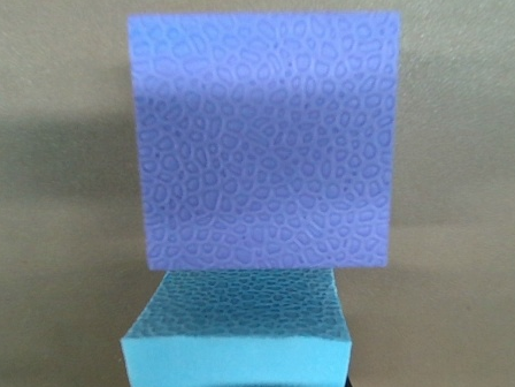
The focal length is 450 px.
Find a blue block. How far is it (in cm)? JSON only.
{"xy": [266, 109], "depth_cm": 9.9}
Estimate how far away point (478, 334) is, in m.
0.18
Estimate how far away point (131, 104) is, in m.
0.16
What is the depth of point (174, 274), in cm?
14.0
